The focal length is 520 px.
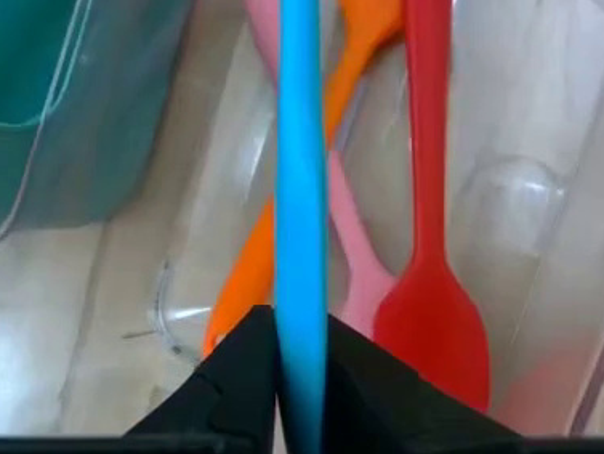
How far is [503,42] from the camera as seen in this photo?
0.206 m

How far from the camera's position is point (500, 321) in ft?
0.647

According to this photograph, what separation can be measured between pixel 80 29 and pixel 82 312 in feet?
0.479

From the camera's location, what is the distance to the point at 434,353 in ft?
0.624

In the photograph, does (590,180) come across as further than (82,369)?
No

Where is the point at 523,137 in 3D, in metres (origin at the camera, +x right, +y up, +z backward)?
(0.080, 0.033, -0.201)

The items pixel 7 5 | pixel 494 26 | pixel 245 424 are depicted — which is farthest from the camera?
pixel 7 5

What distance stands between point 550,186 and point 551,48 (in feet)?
0.167

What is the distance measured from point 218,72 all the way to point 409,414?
20.7 centimetres

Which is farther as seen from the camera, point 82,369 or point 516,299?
point 82,369

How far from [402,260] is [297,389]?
0.137m

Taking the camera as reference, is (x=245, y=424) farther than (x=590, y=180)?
No

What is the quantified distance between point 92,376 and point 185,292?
0.068 metres

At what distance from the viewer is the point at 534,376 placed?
193mm

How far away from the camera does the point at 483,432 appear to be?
0.061 meters

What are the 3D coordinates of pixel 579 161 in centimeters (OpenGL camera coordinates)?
(9.7, 2.3, -19.5)

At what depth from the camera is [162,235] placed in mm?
242

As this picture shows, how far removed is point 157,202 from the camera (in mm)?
243

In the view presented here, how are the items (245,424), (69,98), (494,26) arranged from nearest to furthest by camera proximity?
(245,424) → (69,98) → (494,26)

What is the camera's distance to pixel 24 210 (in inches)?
6.93

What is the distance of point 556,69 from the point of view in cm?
20.0

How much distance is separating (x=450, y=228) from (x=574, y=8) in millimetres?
90

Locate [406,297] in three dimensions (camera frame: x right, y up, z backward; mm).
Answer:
(38, -26, -197)
